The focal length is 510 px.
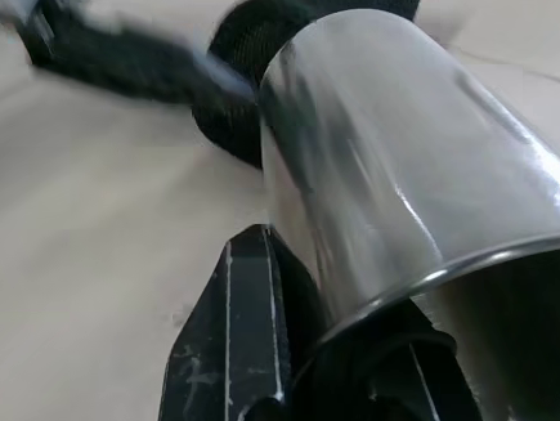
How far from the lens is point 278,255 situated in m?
0.080

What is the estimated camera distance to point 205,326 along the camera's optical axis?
64mm

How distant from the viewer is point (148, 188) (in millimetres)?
205

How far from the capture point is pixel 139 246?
0.604 feet

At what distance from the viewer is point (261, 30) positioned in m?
0.210

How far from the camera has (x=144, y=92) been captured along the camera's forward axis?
17.2cm

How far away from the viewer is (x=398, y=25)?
11.9cm

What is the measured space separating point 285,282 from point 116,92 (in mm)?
127

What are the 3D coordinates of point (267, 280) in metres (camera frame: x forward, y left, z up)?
(0.070, 0.002, -0.009)

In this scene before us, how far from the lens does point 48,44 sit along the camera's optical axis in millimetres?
165

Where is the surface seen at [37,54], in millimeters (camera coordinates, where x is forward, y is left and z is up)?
(168, 83, 54)

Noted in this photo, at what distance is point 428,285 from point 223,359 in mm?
26

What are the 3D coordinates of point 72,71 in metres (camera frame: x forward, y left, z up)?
(0.171, 0.072, 0.049)

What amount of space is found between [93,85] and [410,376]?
155 millimetres

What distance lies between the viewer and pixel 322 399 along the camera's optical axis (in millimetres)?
65
